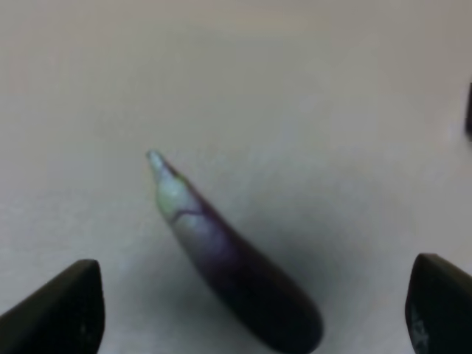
Q: Still short of the eggplant at (229, 266) after the jaws advance 80 millimeters straight ahead?
1) Yes 2) No
A: 1)
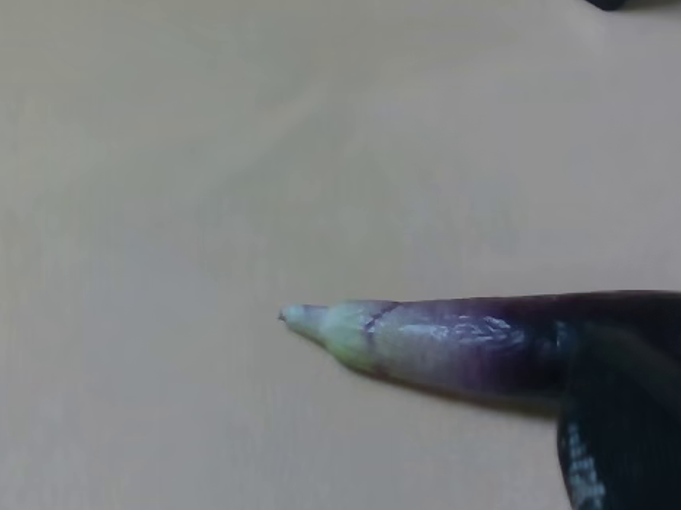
Q: Still short of the eggplant at (451, 346) after the jaws advance 200 millimeters straight ahead?
1) No 2) Yes
A: 1)
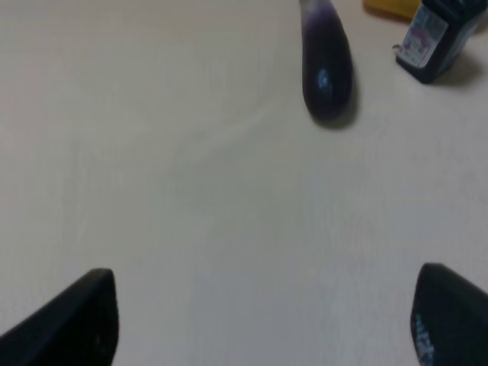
Q: Still short of the eggplant at (326, 64) after the jaws advance 200 millimeters straight ahead?
1) Yes 2) No
A: 1)
